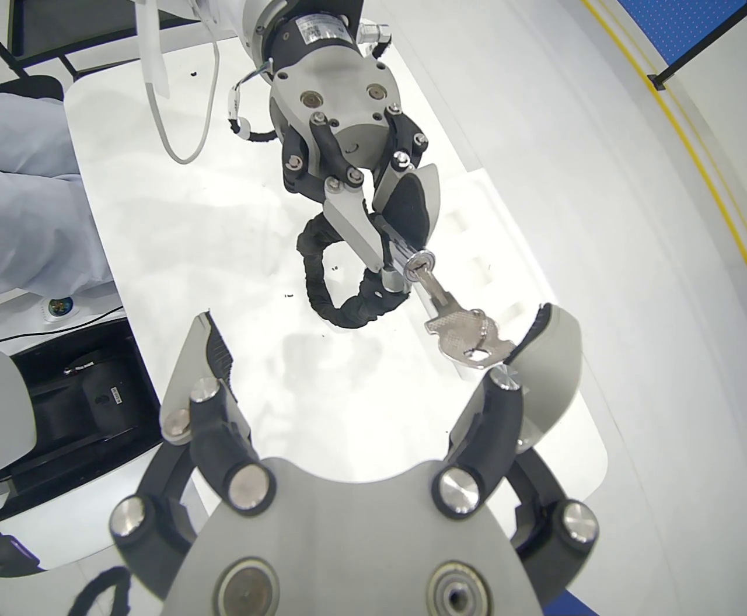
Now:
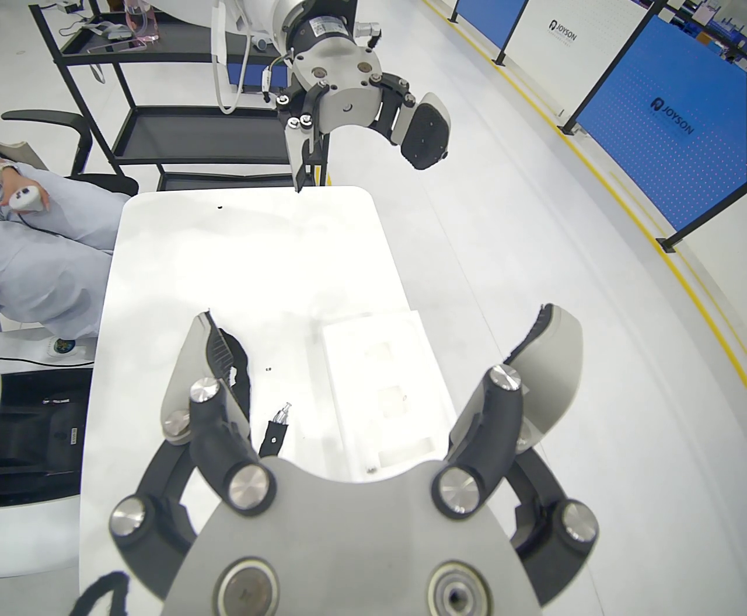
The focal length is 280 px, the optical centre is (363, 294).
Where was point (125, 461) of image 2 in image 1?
hidden
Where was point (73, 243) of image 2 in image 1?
[17, 177]
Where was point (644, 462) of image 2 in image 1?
[640, 297]
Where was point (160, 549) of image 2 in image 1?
on the gripper
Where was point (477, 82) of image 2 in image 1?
out of view
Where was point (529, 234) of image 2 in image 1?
[525, 81]
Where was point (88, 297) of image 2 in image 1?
[67, 239]
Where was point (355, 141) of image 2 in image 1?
out of view
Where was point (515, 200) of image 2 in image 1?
[506, 39]
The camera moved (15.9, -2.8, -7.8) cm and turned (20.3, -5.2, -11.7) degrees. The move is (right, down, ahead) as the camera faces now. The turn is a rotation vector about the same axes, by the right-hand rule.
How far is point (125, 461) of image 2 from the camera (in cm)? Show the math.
Match in image 1: hidden, so can't triangulate
Estimated depth: about 40.2 cm
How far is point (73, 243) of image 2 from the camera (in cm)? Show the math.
Match in image 1: (17, 177)
Lens distortion: too large to triangulate
Estimated depth: about 61.9 cm
